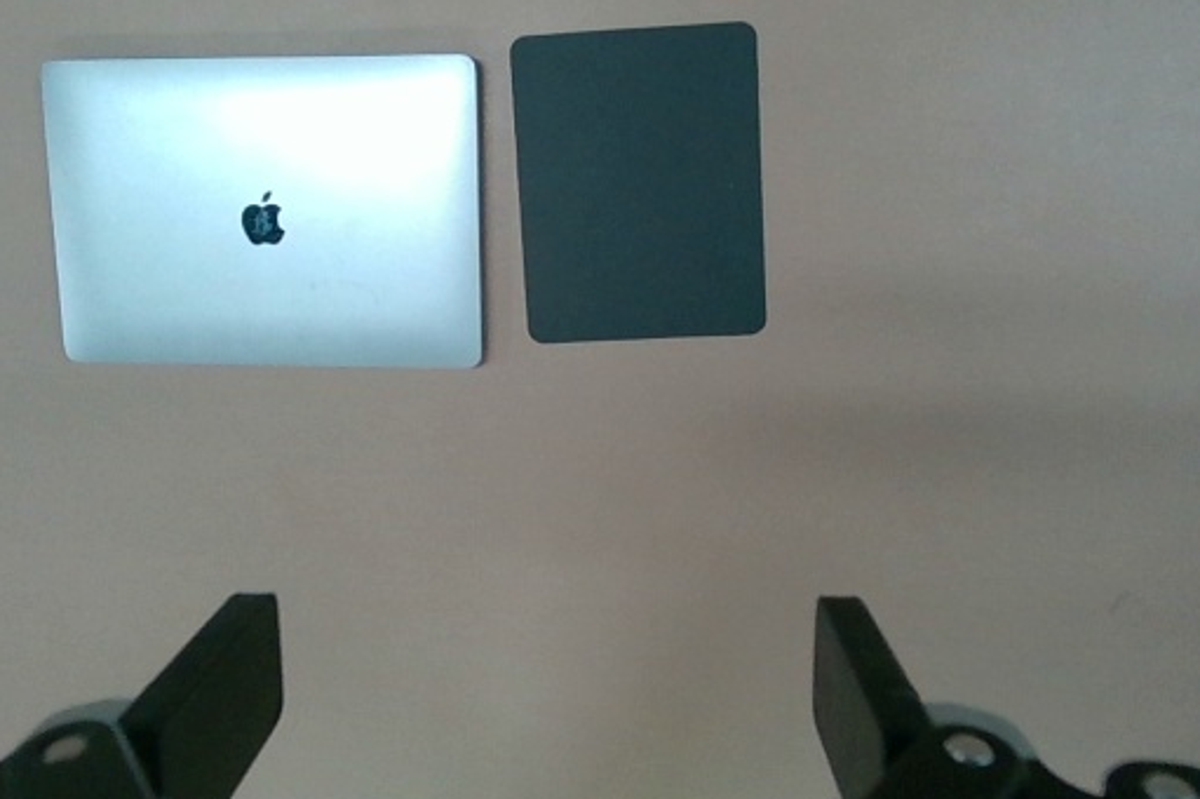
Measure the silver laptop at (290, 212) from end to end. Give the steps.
Physical size ≈ 30.3 cm
Edges: (54, 216), (477, 209)
Size in pixels = √((477 − 54)² + (216 − 209)²) = 423 px
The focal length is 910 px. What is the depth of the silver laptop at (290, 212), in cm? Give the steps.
Distance = focal length × physical size ÷ size in pixels = 910 × 30.3 ÷ 423 = 65.2 cm
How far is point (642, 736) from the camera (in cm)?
67.4
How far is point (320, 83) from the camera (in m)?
0.612
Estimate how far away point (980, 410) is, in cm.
62.6
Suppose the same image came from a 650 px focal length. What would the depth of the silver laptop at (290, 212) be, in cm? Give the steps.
Distance = focal length × physical size ÷ size in pixels = 650 × 30.3 ÷ 423 = 46.6 cm
